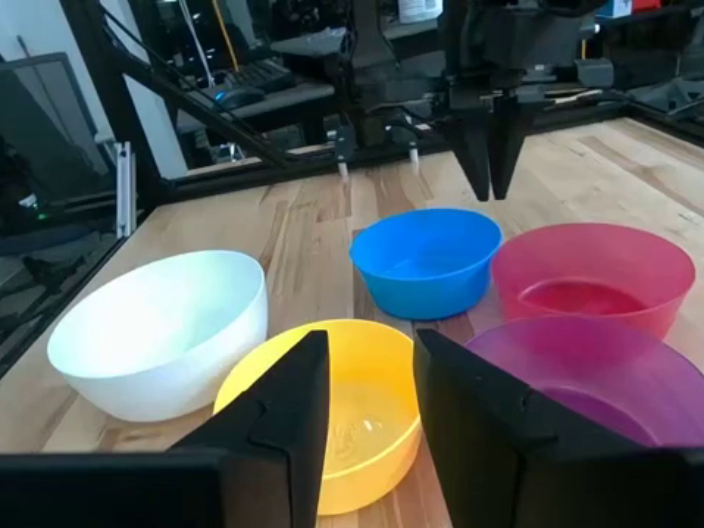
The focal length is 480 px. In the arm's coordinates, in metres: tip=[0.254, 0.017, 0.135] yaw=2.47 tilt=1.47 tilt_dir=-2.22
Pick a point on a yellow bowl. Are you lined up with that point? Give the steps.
Yellow bowl: pixel (374, 433)
Going straight down, the gripper lands: below the picture
Offset right in the picture ≈ -0.016 m
Offset up in the picture ≈ 0.114 m
Picture right, in the arm's axes = (cos(yaw), sin(yaw)) = (cos(2.47), sin(2.47)) = (-0.783, 0.622)
Picture up, in the arm's axes = (-sin(yaw), cos(yaw)) = (-0.622, -0.783)
Move = offset right × picture right + offset up × picture up = -0.016 × (-0.783, 0.622) + 0.114 × (-0.622, -0.783) = (-0.058, -0.099) m
Goal = tip + move = (0.254, 0.017) + (-0.058, -0.099) = (0.196, -0.082) m
Length of the move = √((-0.058)² + (-0.099)²) = 0.115 m
Lined up (within 0.02 m)? 0.115 ≥ 0.02, so no
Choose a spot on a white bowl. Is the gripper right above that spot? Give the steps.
White bowl: pixel (152, 340)
Going straight down, the gripper lands: below the picture
Offset right in the picture ≈ -0.191 m
Offset up in the picture ≈ 0.237 m
Picture right, in the arm's axes = (cos(yaw), sin(yaw)) = (cos(2.47), sin(2.47)) = (-0.783, 0.622)
Picture up, in the arm's axes = (-sin(yaw), cos(yaw)) = (-0.622, -0.783)
Move = offset right × picture right + offset up × picture up = -0.191 × (-0.783, 0.622) + 0.237 × (-0.622, -0.783) = (0.002, -0.304) m
Goal = tip + move = (0.254, 0.017) + (0.002, -0.304) = (0.256, -0.287) m
Length of the move = √(0.002² + (-0.304)²) = 0.304 m
Lined up (within 0.02 m)? 0.304 ≥ 0.02, so no
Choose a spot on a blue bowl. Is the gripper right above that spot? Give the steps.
Blue bowl: pixel (422, 252)
Going straight down, the gripper lands: below the picture
Offset right in the picture ≈ 0.046 m
Offset up in the picture ≈ 0.306 m
Picture right, in the arm's axes = (cos(yaw), sin(yaw)) = (cos(2.47), sin(2.47)) = (-0.783, 0.622)
Picture up, in the arm's axes = (-sin(yaw), cos(yaw)) = (-0.622, -0.783)
Move = offset right × picture right + offset up × picture up = 0.046 × (-0.783, 0.622) + 0.306 × (-0.622, -0.783) = (-0.226, -0.211) m
Goal = tip + move = (0.254, 0.017) + (-0.226, -0.211) = (0.028, -0.194) m
Length of the move = √((-0.226)² + (-0.211)²) = 0.309 m
Lined up (within 0.02 m)? 0.309 ≥ 0.02, so no
